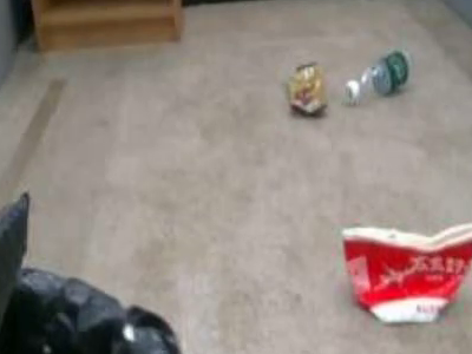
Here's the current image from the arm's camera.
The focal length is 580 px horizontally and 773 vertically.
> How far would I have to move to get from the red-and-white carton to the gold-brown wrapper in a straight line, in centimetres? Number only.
61
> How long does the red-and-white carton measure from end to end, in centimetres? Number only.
15
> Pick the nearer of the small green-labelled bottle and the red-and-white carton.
red-and-white carton
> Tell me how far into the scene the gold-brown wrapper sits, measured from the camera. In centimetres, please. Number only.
125
